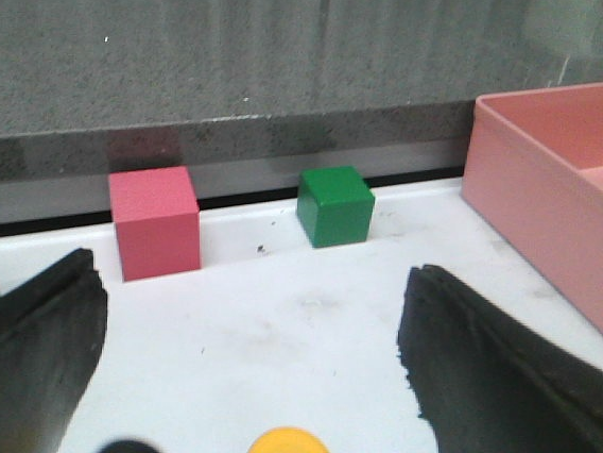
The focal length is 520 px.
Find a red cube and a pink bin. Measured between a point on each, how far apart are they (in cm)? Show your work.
Red cube: pixel (153, 202), depth ~ 37.7 cm
Pink bin: pixel (533, 177), depth ~ 40.5 cm
Gap across the image ~ 28.9 cm
Depth gap = 40.5 - 37.7 = 2.8 cm
Straight-line distance = sqrt(gap across the image**2 + depth gap**2) = sqrt(28.9**2 + 2.8**2) = 29.0 cm
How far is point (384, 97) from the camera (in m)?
0.466
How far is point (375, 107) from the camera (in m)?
0.449
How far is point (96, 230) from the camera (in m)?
0.436
